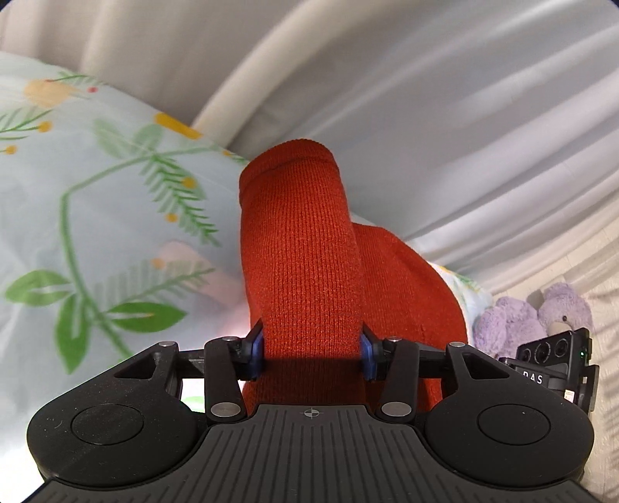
Q1. If I'm looking through this camera, how far away is the surface at [218, 202] (millimetres)? A rough figure will do.
A1. Roughly 284 mm

Q2. If I'm looking through this camera, how far away is the surface at [300, 119] (millimetres)? A rough figure will do.
A2. Roughly 368 mm

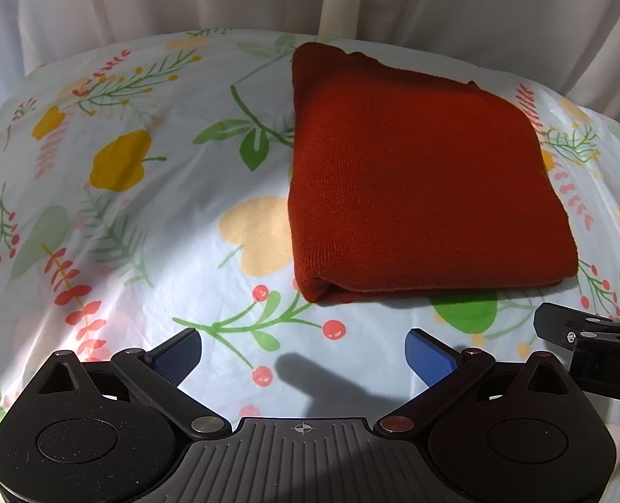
Q3. If I'm looking through this camera, how far away is the surface at [236, 169] (millimetres)? A rough figure will do.
A3. Roughly 259 mm

Q4. If I'm looking through this camera, how far away is the surface at [92, 123] (millimetres)? A rough figure will do.
A4. Roughly 288 mm

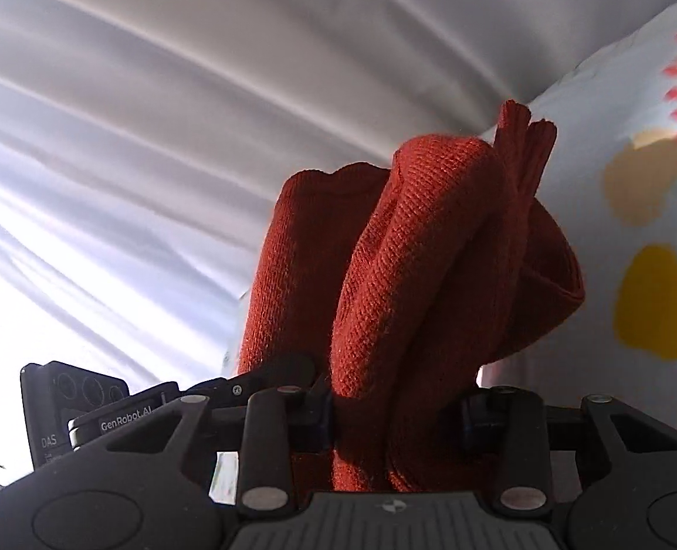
Q5. If I'm looking through this camera, how far away is the surface at [68, 34] (millimetres)? A rough figure will do.
A5. Roughly 350 mm

Q6. If I'm looking through this camera, how far away is the surface at [397, 27] (millimetres)? A rough figure will do.
A6. Roughly 329 mm

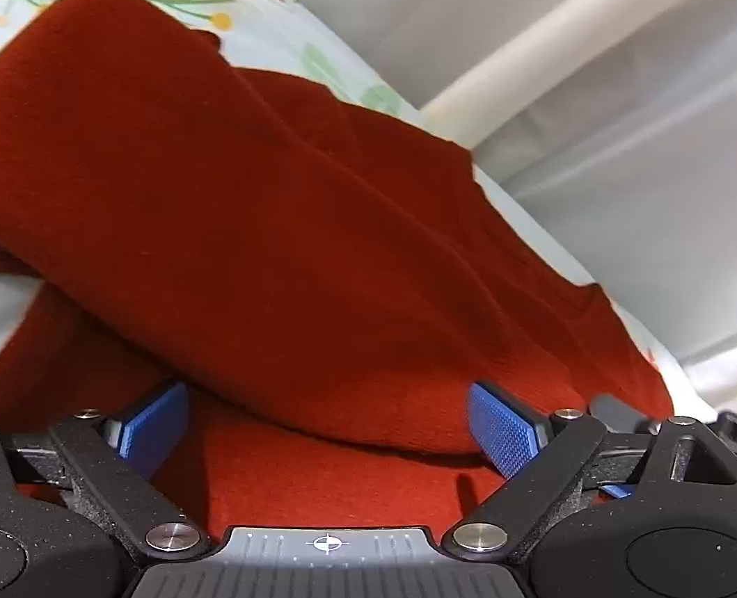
Q7. If I'm looking through this camera, how far away is the surface at [491, 345] (millimetres)? A rough figure will do.
A7. Roughly 215 mm

Q8. If I'm looking through this camera, how far away is the surface at [417, 355] (millimetres)? A rough figure will do.
A8. Roughly 188 mm

